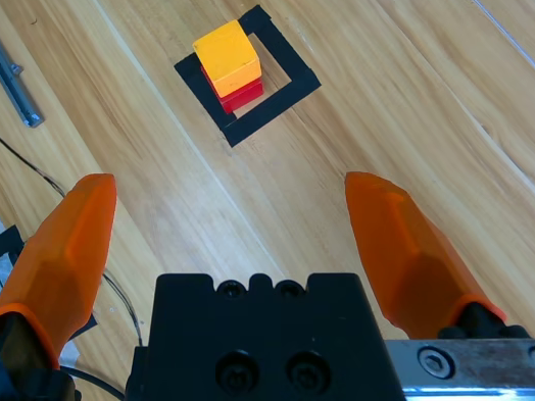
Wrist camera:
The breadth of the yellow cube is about 4 centimeters.
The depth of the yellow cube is 31 centimeters.
